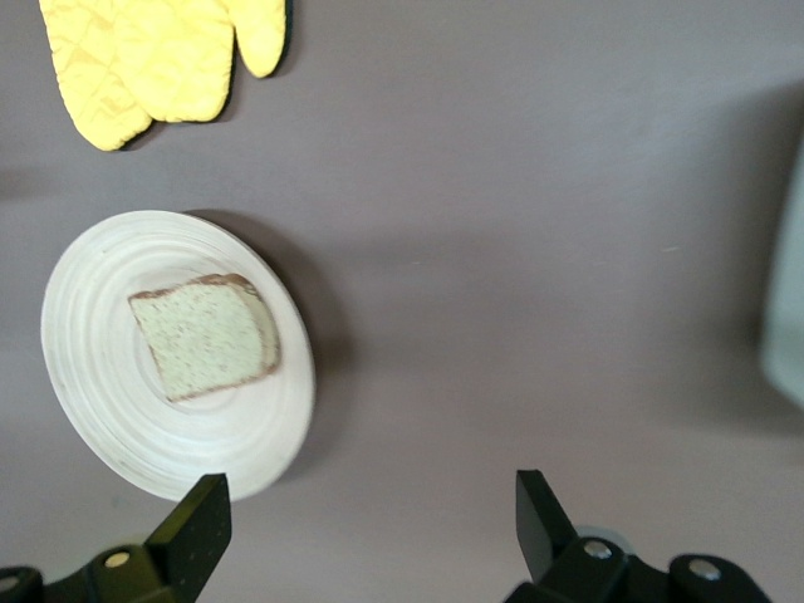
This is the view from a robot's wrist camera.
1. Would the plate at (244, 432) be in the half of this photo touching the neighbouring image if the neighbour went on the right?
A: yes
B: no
B
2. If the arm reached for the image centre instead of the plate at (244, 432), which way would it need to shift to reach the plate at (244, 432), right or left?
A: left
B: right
A
